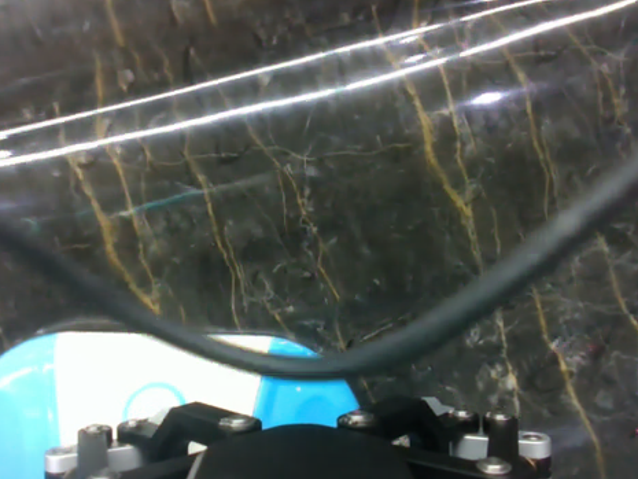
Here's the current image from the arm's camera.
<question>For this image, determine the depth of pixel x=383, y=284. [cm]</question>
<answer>The camera is 28 centimeters from pixel x=383, y=284.</answer>
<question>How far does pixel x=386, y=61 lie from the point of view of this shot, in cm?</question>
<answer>Estimated at 27 centimeters.</answer>
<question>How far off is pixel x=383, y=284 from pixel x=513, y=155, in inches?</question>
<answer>I get 3 inches.</answer>
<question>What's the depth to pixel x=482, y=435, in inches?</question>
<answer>That's 6 inches.</answer>
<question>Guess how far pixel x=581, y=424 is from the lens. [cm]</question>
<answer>The camera is 28 centimeters from pixel x=581, y=424.</answer>
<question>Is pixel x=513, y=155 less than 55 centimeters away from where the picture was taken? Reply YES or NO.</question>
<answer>YES.</answer>
